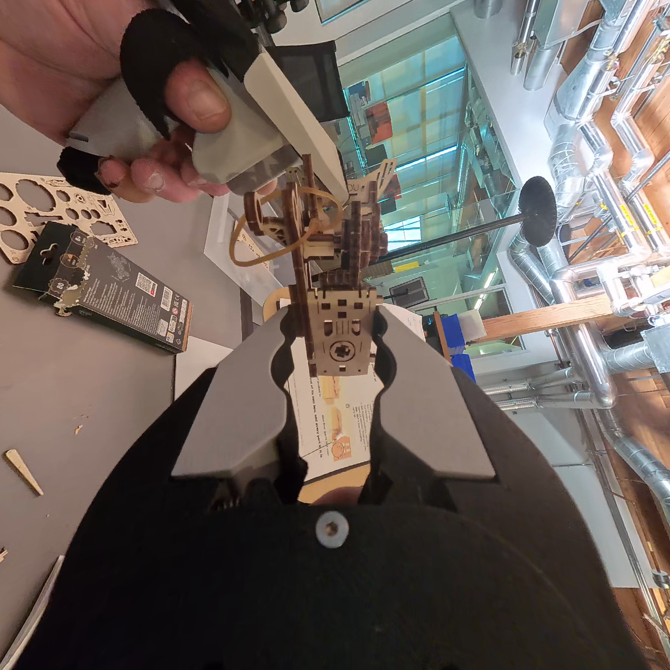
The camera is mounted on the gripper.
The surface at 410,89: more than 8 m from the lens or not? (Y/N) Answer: N.
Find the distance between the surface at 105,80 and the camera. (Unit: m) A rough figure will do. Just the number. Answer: 0.14
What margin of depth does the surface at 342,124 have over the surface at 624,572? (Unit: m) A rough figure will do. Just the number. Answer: 1.26
